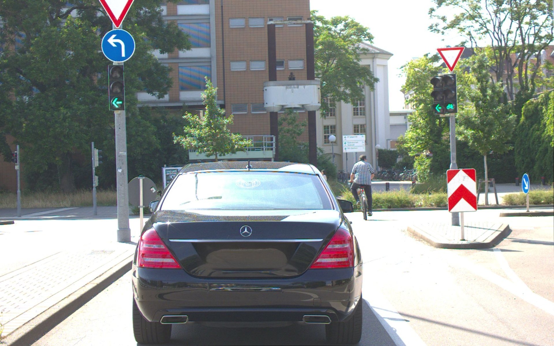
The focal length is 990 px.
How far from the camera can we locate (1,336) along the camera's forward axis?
777cm

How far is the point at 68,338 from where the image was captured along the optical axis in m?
8.49

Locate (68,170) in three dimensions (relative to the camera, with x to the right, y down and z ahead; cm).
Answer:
(-1276, 8, 6100)

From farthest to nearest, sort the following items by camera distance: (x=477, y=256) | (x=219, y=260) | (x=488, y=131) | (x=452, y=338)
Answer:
1. (x=488, y=131)
2. (x=477, y=256)
3. (x=452, y=338)
4. (x=219, y=260)

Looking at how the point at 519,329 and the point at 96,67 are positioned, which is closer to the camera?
the point at 519,329

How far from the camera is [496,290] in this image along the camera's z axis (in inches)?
467

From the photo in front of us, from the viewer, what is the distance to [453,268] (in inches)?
557

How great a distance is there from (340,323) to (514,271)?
7386mm

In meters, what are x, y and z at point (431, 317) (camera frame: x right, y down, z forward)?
(1.55, 1.46, 9.81)

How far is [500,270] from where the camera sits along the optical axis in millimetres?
13868

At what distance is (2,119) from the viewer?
181ft

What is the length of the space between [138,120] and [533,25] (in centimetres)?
2929

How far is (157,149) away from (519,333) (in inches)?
2174

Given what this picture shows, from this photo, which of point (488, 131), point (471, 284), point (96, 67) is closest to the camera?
point (471, 284)

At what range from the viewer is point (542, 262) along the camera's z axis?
49.1 ft

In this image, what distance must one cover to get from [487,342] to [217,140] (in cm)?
3828

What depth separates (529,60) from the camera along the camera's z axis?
74.0m

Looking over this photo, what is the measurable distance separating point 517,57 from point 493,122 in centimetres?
3117

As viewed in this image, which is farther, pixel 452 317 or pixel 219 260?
pixel 452 317

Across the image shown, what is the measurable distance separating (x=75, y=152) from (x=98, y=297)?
5106 centimetres

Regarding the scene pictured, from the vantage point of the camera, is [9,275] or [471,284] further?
[9,275]

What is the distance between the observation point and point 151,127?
5801 cm

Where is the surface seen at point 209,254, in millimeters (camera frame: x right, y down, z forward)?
(-444, 574, 6717)
